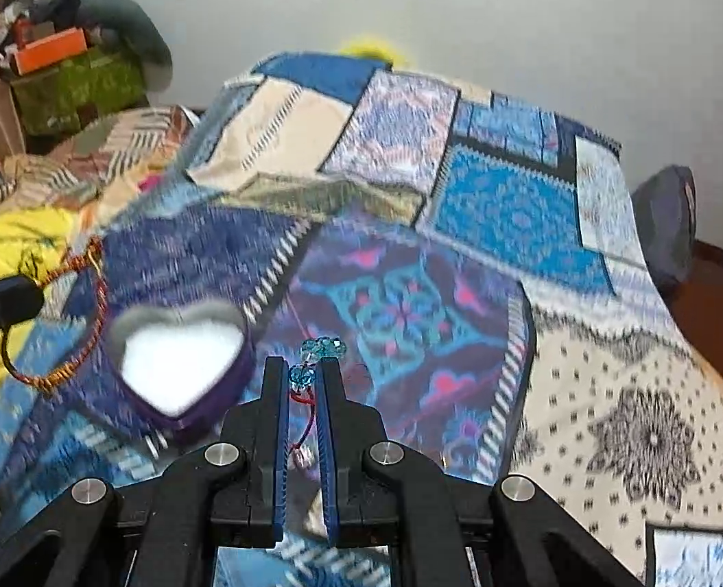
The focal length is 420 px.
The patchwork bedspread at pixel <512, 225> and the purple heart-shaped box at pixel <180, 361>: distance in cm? 45.6 cm
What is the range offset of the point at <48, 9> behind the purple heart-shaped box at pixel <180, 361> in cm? 70.2 cm
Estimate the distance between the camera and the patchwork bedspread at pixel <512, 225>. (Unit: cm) 54.8 cm
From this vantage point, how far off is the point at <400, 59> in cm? 130.7 cm
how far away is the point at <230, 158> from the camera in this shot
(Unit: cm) 57.5 cm
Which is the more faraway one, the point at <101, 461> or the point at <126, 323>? the point at <126, 323>
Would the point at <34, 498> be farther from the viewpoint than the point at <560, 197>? no
